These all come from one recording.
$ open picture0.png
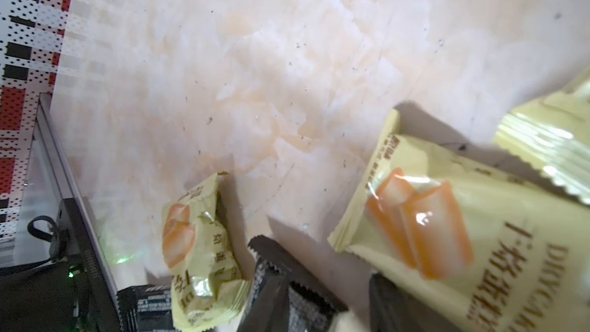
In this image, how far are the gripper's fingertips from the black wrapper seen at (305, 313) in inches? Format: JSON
{"estimate_in": 0.6}
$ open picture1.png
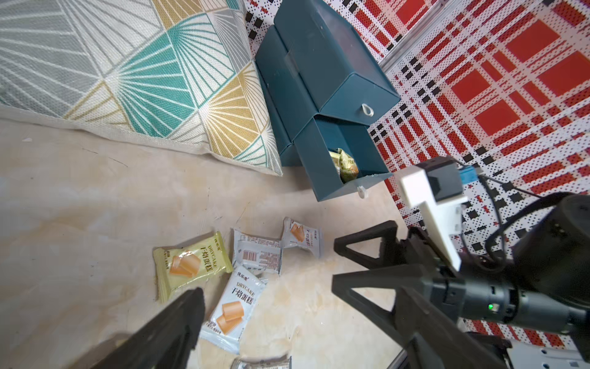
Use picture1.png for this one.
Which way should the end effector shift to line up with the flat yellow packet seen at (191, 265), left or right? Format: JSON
{"estimate": "left"}
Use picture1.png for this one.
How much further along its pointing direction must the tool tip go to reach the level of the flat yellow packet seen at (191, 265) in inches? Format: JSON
{"estimate_in": 4.5}
